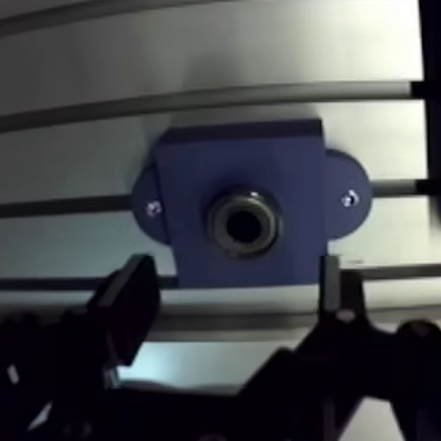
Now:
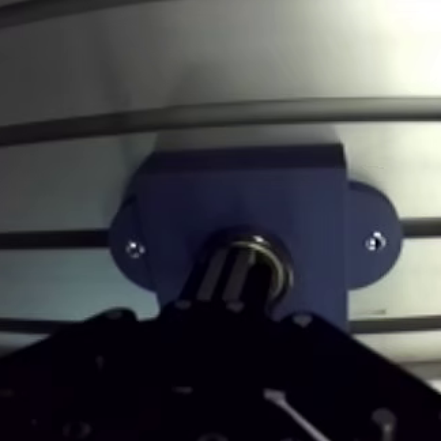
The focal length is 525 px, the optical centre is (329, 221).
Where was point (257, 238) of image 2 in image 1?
[254, 194]
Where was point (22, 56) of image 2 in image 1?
[58, 51]
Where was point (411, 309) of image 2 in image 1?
[383, 260]
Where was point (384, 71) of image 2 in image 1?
[355, 60]
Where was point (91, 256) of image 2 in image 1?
[115, 218]
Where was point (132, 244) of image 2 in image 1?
[151, 205]
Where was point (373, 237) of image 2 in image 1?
[348, 195]
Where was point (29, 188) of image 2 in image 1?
[61, 161]
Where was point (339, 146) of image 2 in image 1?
[318, 120]
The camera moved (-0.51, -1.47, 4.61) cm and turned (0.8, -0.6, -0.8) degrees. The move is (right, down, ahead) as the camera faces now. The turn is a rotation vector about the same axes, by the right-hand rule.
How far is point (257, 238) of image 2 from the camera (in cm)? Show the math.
Match in image 1: (254, 194)
Lens distortion: small
Corrected for the turn = (254, 194) rotated by (-0.8, 0.6, 0.8) degrees = (260, 200)
Parallax in y = 200 - 238 = -38 px
Pixels from centre = 200 - 221 = -21 px
Depth = (focal length * move down - pixels from centre * move ahead) / parallax = (525 * (-1.47) - (-21) * 4.61) / (-38) = (-771.75 - (-96.81)) / (-38) = -674.94 / (-38) = 17.8 cm
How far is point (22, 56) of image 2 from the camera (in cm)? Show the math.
Match in image 1: (58, 51)
Lens distortion: too large to triangulate
Estimated depth ~ 17.3 cm
